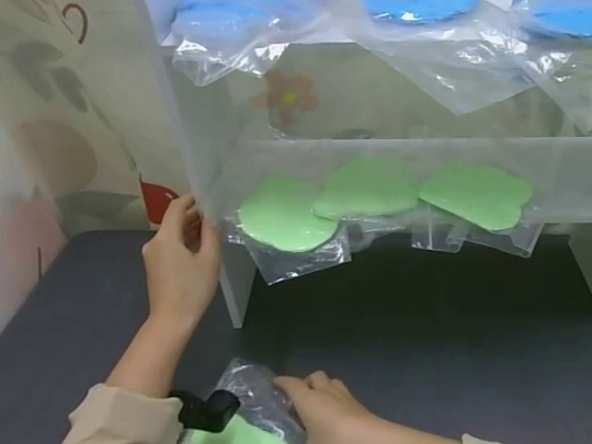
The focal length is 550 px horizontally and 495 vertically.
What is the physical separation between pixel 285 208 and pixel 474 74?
8.78 inches

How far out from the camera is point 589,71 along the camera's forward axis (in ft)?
1.044

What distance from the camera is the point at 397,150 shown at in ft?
1.787

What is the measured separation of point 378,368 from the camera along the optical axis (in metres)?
0.544

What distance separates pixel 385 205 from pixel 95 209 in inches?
19.68

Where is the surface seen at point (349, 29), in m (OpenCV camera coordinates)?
(0.035, -0.140, 0.355)

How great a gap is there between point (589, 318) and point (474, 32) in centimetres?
39.8

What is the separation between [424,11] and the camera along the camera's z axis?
38.5 cm

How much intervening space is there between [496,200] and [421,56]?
0.631 ft

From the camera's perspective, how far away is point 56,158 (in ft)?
2.550

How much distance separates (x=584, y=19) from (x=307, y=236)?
0.886 ft

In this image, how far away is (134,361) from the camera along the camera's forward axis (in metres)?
0.417

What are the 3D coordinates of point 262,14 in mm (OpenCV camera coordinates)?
(-21, -149, 358)

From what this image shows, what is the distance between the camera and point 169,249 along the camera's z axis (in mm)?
455

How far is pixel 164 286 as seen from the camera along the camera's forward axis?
0.446 m

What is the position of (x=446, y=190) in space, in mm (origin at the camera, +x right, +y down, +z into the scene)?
(136, -32, 481)

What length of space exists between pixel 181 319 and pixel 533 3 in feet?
1.179

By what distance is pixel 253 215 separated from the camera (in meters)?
0.488
